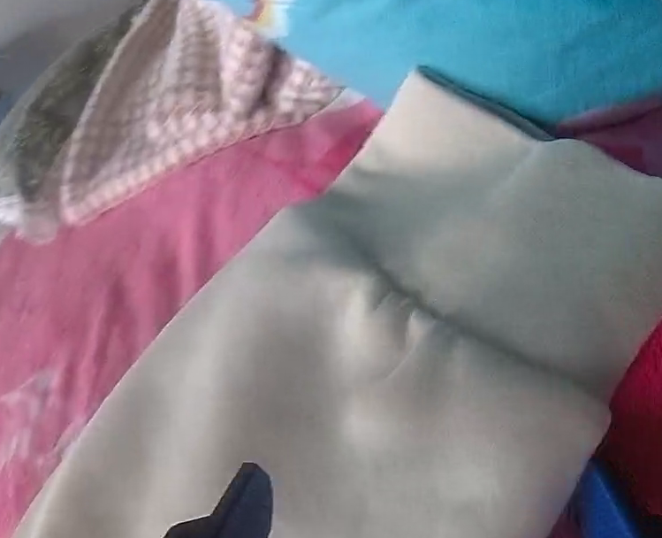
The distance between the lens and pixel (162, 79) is 359 millimeters.
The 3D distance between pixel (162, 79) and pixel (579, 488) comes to 363 millimeters.
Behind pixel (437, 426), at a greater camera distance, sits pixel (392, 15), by 25 millimeters.
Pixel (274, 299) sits 156 millimeters from the camera.
